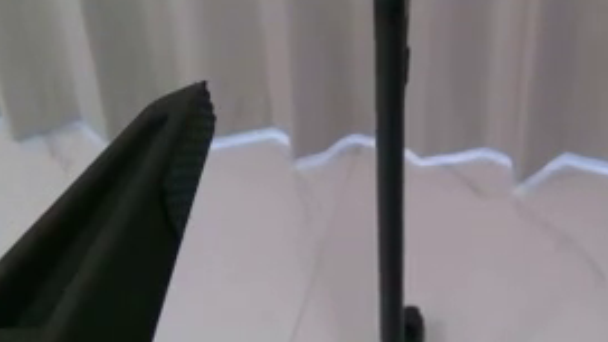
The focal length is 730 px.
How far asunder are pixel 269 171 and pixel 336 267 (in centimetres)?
27.8

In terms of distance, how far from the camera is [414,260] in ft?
3.74

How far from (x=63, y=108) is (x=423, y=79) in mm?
699

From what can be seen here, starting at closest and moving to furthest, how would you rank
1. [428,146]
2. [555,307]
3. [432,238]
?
[555,307] < [432,238] < [428,146]

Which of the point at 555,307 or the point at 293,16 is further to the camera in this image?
the point at 293,16

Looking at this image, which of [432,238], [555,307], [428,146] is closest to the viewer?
[555,307]

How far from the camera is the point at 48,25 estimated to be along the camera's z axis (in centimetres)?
138.9

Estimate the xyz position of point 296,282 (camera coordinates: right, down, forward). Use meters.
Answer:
(-0.006, 0.166, 1.111)

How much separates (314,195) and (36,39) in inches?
22.99

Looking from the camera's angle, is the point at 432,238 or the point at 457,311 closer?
the point at 457,311

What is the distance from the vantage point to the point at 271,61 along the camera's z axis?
1.34 m

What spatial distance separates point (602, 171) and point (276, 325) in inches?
26.67

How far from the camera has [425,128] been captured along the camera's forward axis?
1328mm

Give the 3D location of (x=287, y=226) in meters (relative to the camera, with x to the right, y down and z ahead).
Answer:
(-0.021, 0.092, 1.223)

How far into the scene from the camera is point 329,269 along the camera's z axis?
1139mm

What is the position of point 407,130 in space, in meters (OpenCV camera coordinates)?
(0.197, -0.074, 1.343)

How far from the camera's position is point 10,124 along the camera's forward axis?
146.4cm

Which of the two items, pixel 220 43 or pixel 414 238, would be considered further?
pixel 220 43

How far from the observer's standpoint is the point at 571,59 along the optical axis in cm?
120.4

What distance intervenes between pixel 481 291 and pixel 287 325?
28.9cm

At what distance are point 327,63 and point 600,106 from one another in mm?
502

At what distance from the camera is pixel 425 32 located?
1.20 m

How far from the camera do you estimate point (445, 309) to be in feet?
3.44
